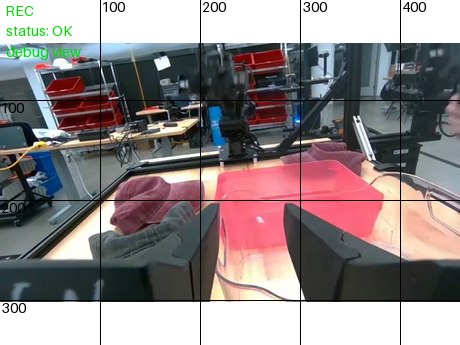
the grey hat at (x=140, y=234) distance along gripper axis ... 20.1 centimeters
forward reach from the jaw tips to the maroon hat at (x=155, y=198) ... 32.2 centimeters
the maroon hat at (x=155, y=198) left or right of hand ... Left
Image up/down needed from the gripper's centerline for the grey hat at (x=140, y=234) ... Down
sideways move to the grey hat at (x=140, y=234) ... Left: 14.9 centimeters
